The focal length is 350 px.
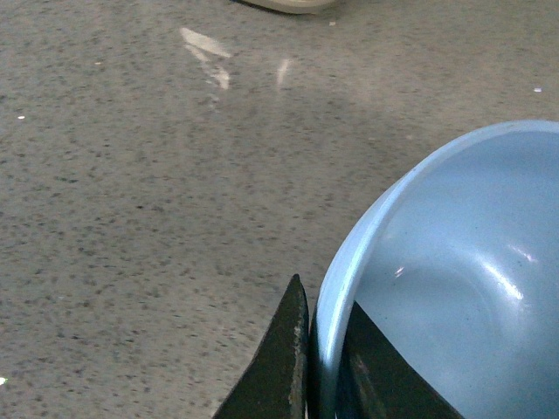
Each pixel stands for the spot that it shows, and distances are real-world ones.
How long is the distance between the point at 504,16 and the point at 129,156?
0.315 meters

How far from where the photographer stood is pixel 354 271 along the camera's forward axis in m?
0.072

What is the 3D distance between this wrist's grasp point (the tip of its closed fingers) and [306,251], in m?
0.097

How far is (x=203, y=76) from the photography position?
0.739 feet

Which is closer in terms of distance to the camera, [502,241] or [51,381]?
[502,241]

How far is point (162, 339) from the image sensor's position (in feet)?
0.570

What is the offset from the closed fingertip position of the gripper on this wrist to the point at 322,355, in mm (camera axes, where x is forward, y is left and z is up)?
(-31, 0, -7)

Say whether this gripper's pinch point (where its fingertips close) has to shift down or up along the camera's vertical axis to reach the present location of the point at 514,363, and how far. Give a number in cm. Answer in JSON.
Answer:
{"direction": "down", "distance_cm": 3.6}

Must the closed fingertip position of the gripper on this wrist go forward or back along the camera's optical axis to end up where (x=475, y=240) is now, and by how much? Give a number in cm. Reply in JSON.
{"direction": "forward", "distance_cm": 3.2}

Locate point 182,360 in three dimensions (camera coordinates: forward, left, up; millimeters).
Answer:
(172, 48, -73)

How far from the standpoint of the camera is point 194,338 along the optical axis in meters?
0.176

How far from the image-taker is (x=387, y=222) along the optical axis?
0.074 metres

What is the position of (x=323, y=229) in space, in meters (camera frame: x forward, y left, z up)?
(0.204, -0.026, -0.008)

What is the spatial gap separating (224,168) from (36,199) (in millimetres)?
102

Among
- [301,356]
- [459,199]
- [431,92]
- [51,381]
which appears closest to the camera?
[301,356]

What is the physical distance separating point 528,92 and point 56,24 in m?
0.337

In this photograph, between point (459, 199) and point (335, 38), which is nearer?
point (459, 199)

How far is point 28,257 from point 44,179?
0.142ft

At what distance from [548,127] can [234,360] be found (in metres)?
0.159

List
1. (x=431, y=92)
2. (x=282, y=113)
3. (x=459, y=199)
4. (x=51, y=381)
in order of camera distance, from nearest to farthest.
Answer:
1. (x=459, y=199)
2. (x=51, y=381)
3. (x=282, y=113)
4. (x=431, y=92)

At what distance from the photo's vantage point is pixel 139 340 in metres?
0.172

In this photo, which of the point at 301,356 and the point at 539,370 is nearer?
the point at 301,356

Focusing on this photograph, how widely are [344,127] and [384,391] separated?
7.51 inches

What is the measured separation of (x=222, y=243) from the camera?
0.632 ft

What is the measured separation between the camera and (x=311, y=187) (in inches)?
8.31

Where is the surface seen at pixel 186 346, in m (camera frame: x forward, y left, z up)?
(0.174, 0.047, -0.066)

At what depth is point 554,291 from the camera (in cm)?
13.0
